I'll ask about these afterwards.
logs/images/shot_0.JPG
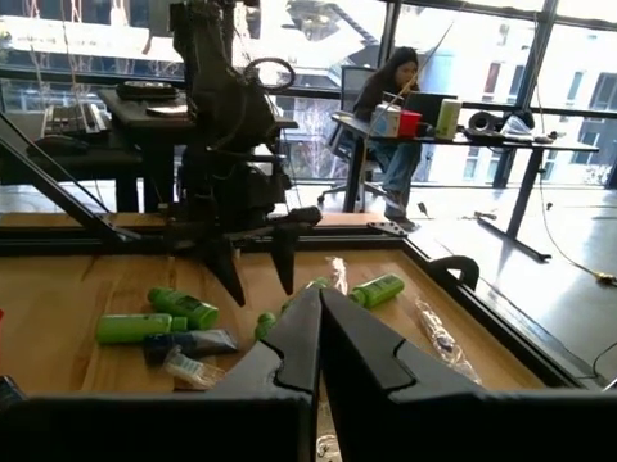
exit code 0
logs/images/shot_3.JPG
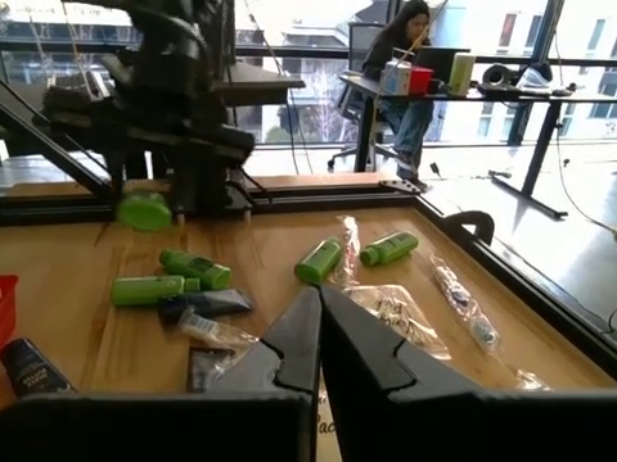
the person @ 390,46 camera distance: 2.82 m
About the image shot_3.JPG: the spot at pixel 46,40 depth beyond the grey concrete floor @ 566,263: 0.58 m
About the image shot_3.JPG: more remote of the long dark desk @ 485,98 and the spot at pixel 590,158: the spot at pixel 590,158
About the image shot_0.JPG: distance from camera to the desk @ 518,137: 2.73 m
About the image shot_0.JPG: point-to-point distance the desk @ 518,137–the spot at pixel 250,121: 2.74 m
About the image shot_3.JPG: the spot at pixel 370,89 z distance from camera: 2.52 m
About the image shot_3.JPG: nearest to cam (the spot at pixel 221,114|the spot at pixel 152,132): the spot at pixel 152,132
